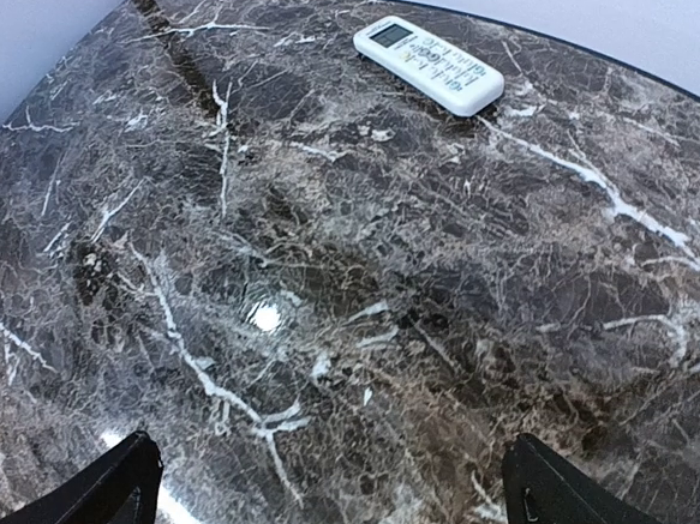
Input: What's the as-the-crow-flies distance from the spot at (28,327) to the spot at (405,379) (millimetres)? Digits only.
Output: 325
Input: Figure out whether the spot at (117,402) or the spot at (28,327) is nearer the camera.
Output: spot at (117,402)
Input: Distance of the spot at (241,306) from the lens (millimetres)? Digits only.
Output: 249
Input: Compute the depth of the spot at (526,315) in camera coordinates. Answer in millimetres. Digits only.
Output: 209
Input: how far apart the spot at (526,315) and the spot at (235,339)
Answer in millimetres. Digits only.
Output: 169
